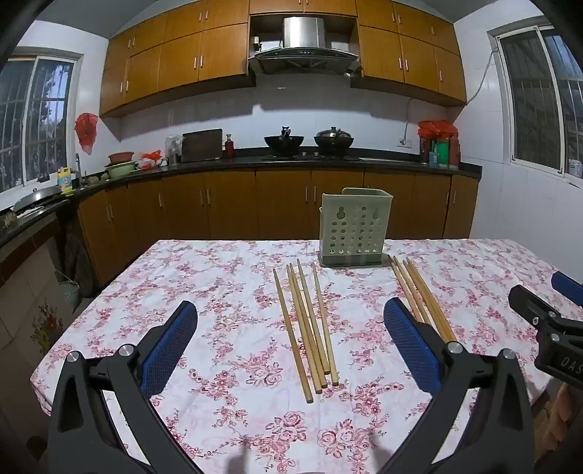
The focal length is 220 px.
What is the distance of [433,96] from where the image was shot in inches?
58.44

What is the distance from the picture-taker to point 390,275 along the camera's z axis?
1.294 ft

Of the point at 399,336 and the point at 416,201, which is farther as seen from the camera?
the point at 416,201

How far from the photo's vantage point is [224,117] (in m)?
1.81

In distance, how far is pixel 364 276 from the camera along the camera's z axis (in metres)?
0.39

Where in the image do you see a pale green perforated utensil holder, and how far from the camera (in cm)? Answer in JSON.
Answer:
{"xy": [355, 225], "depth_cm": 39.7}

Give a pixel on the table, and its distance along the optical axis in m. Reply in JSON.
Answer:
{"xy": [226, 394], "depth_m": 0.180}

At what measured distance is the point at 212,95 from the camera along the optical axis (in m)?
1.73

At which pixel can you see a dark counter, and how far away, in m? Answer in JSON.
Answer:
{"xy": [327, 161], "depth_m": 1.445}

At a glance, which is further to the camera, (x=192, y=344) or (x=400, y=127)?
(x=400, y=127)

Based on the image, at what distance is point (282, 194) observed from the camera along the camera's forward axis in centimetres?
151.2

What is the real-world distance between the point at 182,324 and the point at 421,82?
215.9 centimetres

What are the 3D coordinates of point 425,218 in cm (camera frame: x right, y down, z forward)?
(108.0, -14.3, 156.5)

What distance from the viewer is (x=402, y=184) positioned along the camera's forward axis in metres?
1.47

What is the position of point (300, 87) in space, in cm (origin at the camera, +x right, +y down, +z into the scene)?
(9.1, -134.8, 170.8)

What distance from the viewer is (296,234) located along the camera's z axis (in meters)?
1.63

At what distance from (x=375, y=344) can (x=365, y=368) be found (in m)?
0.04

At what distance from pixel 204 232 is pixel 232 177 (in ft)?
1.57

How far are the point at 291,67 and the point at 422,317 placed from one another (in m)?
1.96
